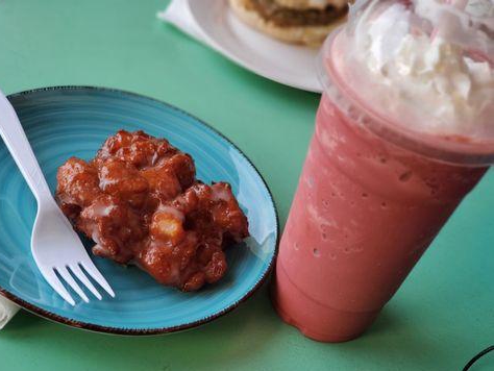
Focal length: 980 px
### Compute the depth of the point at 316,347 in camera coordinates. (in centimeters)
approximately 59.8 cm

### From this vantage point, how far off is the fork tine @ 96,275, in centimeters?
approximately 57.4 cm

### Say the depth of the fork handle. (in centimeters)
approximately 62.1 cm

### Find the depth of the white plastic fork. (in centimeters)
approximately 59.0 cm

### Depth to the point at 457,127, please. (in centimeters)
approximately 49.3 cm

### Of the point at 47,146 and the point at 399,222, which has the smaller depth?
the point at 399,222

### The point at 316,347 to the white plastic fork @ 50,218, how far, in centimeters?
approximately 18.0 cm

